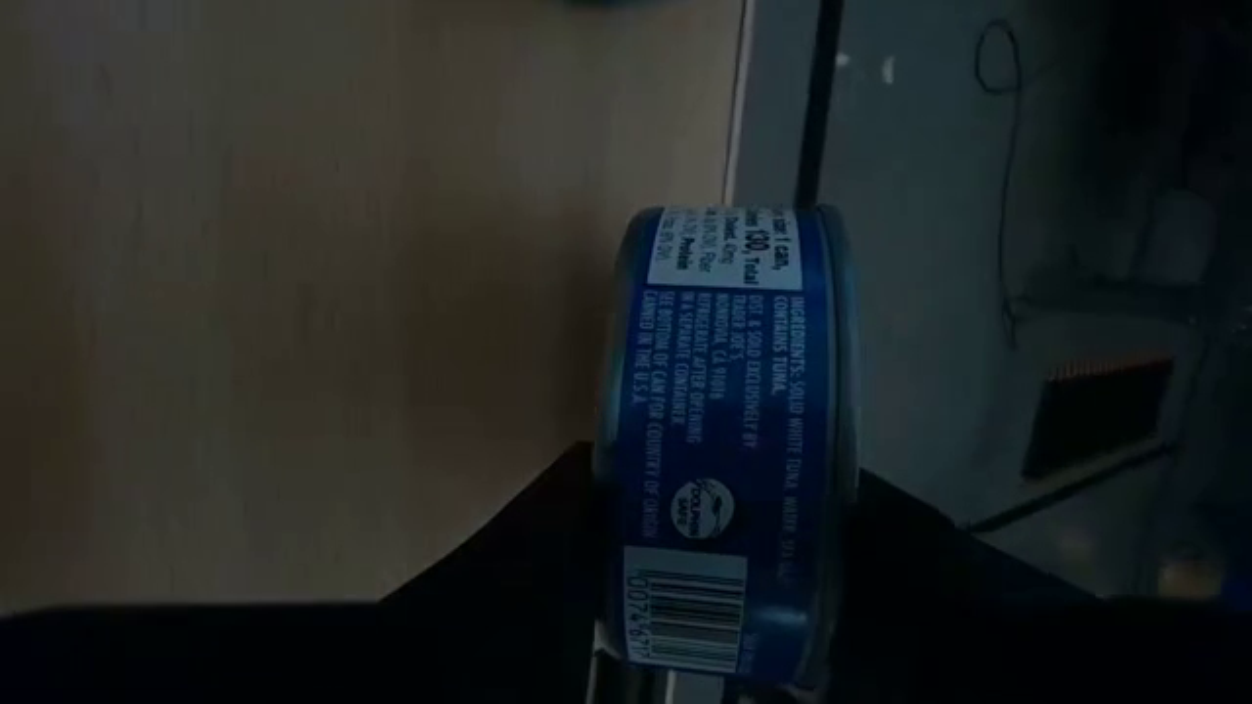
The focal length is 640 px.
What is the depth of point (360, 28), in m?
0.11
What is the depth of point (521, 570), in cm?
6.2
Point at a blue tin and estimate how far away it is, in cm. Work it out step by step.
Location: (728, 392)
Edges: (601, 423), (853, 453)
Size in pixels = √((853 - 601)² + (453 - 423)²) = 254 px
True size ≈ 3.2 cm
Depth = focal length · true size / size in pixels = 640 · 3.2 / 254 = 8.1 cm
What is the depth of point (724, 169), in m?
0.17
